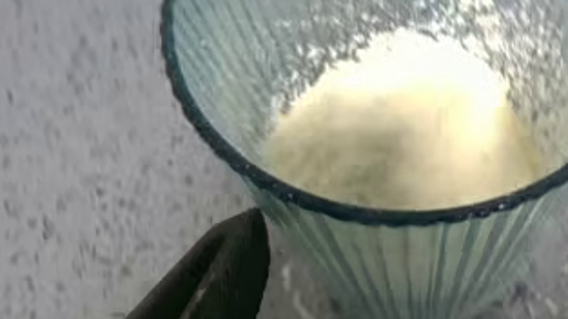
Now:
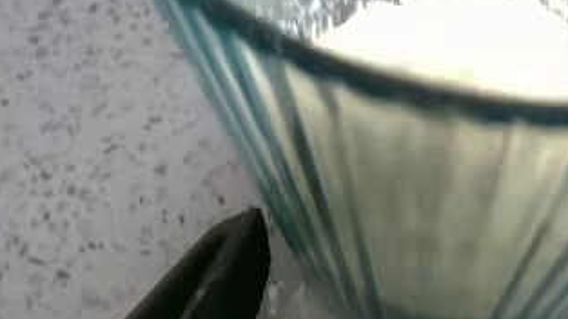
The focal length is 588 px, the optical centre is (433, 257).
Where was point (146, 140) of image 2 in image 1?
[173, 157]
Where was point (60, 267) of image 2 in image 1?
[123, 265]
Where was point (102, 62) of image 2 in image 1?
[128, 93]
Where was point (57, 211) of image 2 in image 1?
[113, 221]
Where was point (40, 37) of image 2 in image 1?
[75, 75]
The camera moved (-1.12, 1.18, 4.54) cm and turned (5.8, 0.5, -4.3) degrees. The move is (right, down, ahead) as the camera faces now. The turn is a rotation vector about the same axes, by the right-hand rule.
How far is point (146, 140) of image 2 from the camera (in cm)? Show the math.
In image 1: (173, 157)
Lens distortion: small
With the camera's turn undone = (173, 157) rotated by (-5.8, -0.5, 4.3) degrees = (176, 198)
Disparity in y = 198 - 140 = 58 px
Pixels from centre = 198 - 257 = -59 px
Depth = (focal length × move down - pixels from centre × move ahead) / disparity = (588 × 1.18 - (-59) × 4.54) / 58 = (693.84 - (-267.86)) / 58 = 961.7 / 58 = 16.6 cm
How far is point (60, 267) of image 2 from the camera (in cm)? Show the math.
In image 1: (123, 265)
Lens distortion: small
With the camera's turn undone = (123, 265) rotated by (-5.8, -0.5, 4.3) degrees = (113, 301)
Disparity in x = 113 - 60 = 53 px
Pixels from centre = 113 - 433 = -320 px
Depth = (focal length × move right - pixels from centre × move ahead) / disparity = (588 × (-1.12) - (-320) × 4.54) / 53 = (-658.56 - (-1452.8)) / 53 = 794.24 / 53 = 15.0 cm
